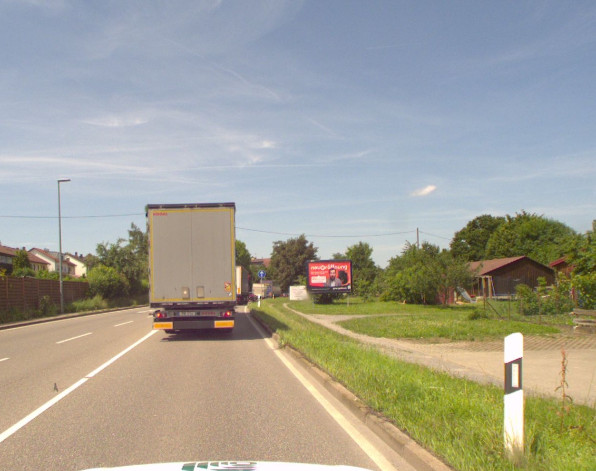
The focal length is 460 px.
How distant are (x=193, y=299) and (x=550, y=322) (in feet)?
49.5

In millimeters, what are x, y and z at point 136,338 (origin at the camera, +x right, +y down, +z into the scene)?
(-5093, 3149, 13496)

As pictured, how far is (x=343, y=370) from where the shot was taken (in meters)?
7.30

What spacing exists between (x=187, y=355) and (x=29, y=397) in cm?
442

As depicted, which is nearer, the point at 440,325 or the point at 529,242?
the point at 440,325

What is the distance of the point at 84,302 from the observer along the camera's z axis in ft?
94.2

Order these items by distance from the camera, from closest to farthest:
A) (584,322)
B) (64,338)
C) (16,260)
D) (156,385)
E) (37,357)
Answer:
(156,385)
(37,357)
(64,338)
(584,322)
(16,260)

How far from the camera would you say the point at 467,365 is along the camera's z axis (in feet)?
38.9

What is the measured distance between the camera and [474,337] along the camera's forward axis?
1680 centimetres

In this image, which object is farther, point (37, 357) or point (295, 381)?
point (37, 357)

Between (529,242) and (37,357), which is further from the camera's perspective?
(529,242)

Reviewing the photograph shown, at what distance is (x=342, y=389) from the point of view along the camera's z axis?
6193 mm

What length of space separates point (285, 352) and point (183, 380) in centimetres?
391

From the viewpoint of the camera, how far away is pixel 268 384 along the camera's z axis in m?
7.11

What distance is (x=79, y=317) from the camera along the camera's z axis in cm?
2383

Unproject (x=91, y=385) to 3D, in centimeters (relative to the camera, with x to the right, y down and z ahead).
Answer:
(-331, 233, 670)

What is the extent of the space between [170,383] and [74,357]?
157 inches

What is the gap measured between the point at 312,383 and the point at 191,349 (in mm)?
4808

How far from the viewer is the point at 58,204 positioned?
25964 mm

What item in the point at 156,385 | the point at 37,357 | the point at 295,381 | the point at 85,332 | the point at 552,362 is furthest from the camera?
the point at 85,332

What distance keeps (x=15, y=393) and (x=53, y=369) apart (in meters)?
2.16

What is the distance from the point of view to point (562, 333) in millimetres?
18761

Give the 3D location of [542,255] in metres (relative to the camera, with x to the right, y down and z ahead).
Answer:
(27.48, 2.71, 60.10)
